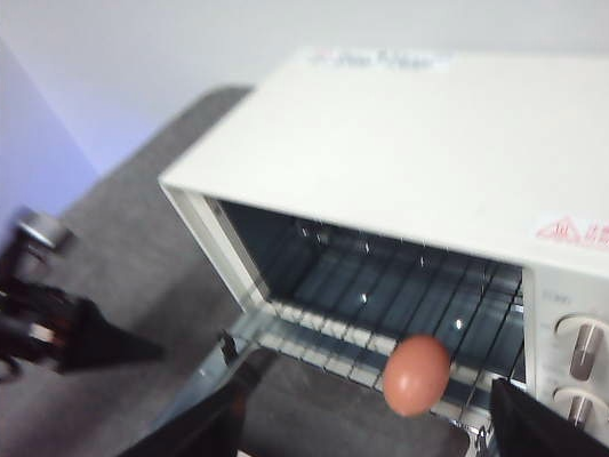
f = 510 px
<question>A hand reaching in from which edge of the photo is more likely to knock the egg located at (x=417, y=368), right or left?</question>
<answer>right</answer>
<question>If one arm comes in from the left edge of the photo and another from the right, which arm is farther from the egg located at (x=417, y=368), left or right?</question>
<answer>left</answer>
